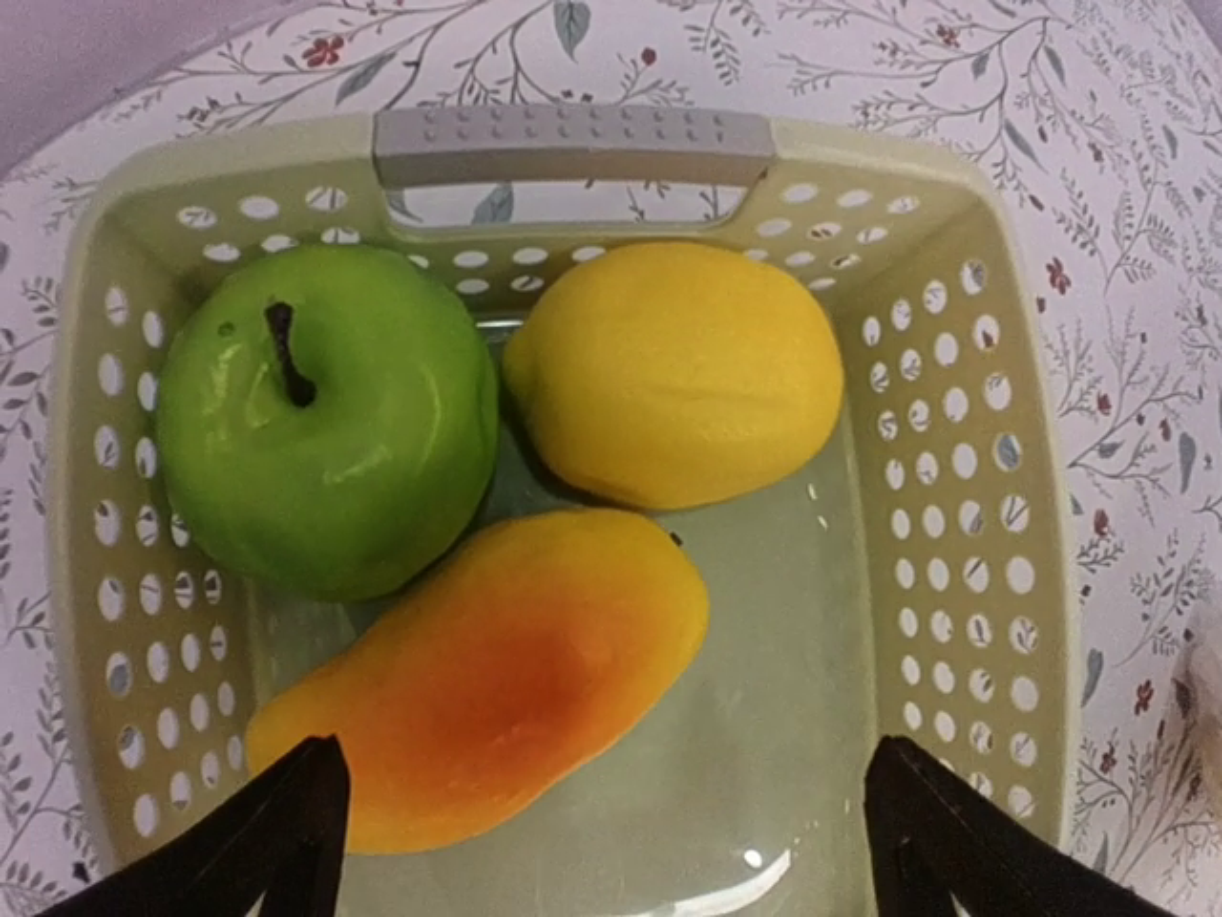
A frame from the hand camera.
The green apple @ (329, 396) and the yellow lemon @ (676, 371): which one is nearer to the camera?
The green apple
